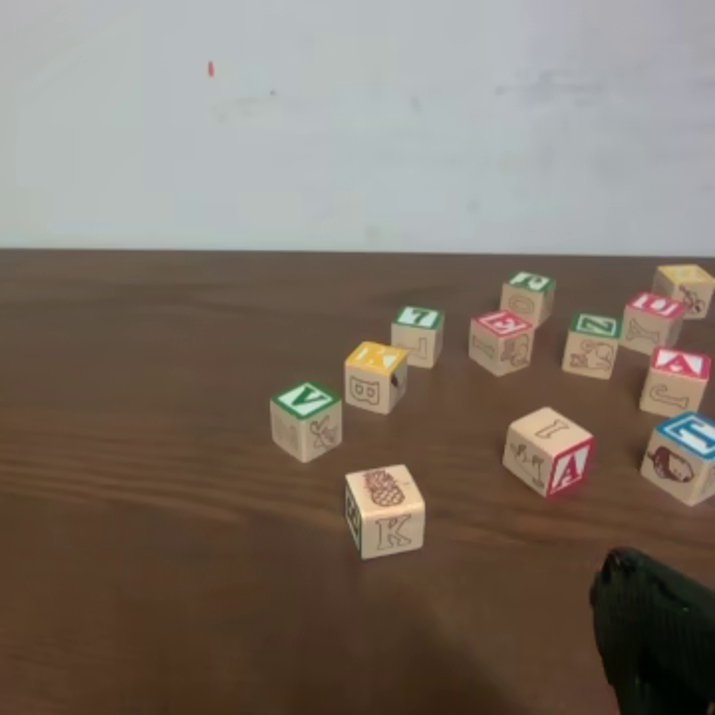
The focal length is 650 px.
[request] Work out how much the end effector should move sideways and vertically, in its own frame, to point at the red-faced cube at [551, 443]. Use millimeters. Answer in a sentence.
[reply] To line the gripper up with the red-faced cube at [551, 443] in its own frame, it should move 138 millimeters right and 107 millimeters down.
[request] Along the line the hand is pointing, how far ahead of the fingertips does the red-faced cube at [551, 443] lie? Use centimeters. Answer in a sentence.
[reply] Moving straight along its axis, the tool tip reaches the level of the red-faced cube at [551, 443] after 19.8 centimeters.
